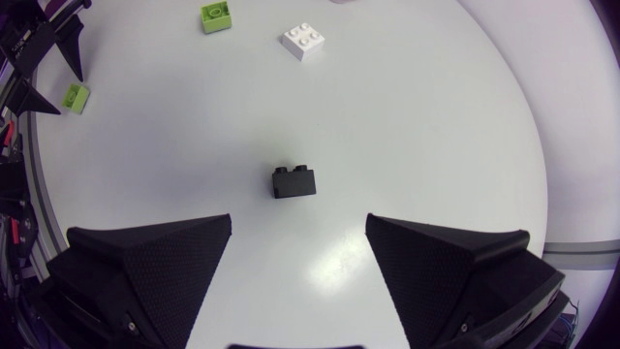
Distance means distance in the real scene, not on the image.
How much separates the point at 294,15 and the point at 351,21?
0.075 meters

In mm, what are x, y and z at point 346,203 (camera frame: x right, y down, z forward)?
(42, 37, 200)

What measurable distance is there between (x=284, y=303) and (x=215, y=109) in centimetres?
19.5

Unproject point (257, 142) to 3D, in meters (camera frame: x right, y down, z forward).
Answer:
(-0.040, -0.018, 0.196)

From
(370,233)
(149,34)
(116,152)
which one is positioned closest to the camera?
(370,233)

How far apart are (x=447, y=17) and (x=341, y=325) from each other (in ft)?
1.750

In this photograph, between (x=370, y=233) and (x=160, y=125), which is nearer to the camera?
(x=370, y=233)

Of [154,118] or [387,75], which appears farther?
[387,75]

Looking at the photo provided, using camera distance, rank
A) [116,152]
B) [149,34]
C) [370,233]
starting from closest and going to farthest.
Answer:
[370,233] → [116,152] → [149,34]

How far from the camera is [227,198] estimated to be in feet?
0.603

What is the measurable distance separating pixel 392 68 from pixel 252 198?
219mm

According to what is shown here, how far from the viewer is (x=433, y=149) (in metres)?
0.227

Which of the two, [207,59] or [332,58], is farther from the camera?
[332,58]

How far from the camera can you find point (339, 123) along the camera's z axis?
0.212 m

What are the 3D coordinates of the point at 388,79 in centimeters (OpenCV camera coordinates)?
(10.3, -9.8, 23.2)

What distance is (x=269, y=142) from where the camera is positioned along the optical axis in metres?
0.198

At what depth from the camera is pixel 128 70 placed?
18.4 cm

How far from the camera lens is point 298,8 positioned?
0.232m

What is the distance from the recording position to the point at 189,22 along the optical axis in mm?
206

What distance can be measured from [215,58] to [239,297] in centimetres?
23.9

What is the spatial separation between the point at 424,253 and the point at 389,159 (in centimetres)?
16.9

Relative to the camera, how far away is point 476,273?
0.034m

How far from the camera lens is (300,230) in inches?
7.46
